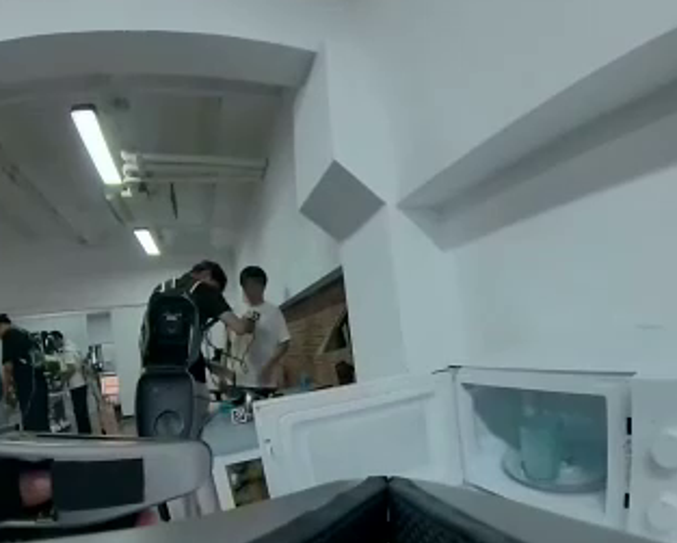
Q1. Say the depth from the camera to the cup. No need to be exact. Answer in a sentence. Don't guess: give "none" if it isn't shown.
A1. It's 0.4 metres away.

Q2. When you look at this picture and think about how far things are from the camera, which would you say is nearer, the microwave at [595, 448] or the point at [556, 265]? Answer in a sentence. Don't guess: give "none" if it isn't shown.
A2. It looks like the microwave at [595, 448] is nearer.

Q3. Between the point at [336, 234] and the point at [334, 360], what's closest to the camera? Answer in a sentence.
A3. The nearer one is the point at [336, 234].

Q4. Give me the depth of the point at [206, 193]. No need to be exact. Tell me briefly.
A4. Estimated at 4.0 metres.

